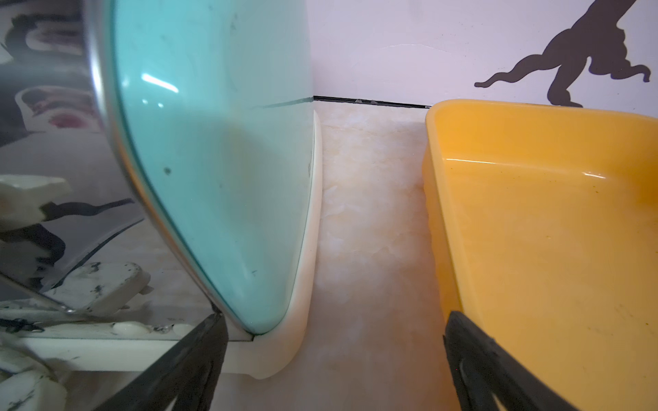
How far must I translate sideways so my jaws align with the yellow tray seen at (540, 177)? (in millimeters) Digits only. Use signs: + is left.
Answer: -226
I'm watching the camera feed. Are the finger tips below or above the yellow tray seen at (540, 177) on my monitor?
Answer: below
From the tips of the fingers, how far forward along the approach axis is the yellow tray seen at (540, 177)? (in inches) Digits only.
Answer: 6.6
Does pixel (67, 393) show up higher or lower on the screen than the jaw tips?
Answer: lower
